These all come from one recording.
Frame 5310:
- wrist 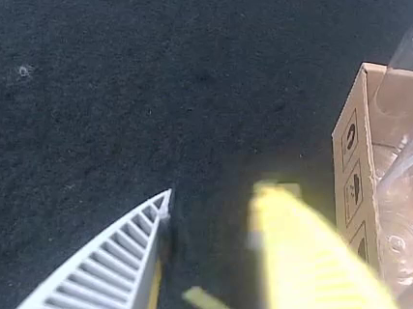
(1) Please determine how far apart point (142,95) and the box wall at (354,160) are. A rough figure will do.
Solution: They're about 0.13 m apart.
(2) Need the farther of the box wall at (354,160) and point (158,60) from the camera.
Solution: Point (158,60), by depth.
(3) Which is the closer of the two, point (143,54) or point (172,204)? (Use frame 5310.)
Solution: The closer one is point (172,204).
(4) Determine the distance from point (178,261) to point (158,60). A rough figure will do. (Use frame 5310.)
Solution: 0.14 m or so.
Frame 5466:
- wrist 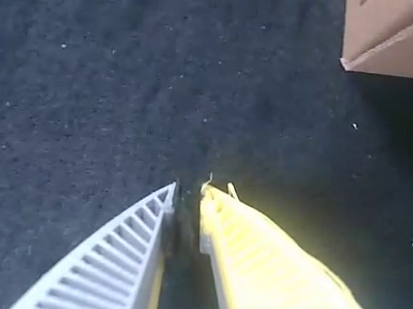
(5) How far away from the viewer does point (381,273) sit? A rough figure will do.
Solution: I'd say 0.14 m.
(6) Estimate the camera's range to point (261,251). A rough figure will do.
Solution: The camera is 0.10 m from point (261,251).
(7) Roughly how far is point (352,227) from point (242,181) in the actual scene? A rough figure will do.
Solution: roughly 0.04 m
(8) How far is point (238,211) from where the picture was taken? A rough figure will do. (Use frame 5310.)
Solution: 0.22 m from the camera.
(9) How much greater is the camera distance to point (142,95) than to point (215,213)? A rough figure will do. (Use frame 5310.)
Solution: Roughly 0.05 m farther from the camera.
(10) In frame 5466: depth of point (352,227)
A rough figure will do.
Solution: 0.14 m from the camera.
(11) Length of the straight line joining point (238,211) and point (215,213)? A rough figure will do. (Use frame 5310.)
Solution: Looks like 0.01 m.
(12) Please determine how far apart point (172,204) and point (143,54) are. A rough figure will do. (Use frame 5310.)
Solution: Around 0.12 m, point to point.
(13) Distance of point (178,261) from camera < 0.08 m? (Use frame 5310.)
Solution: Nope
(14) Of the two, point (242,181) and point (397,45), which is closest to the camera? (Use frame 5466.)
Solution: Point (397,45) is the nearer one.
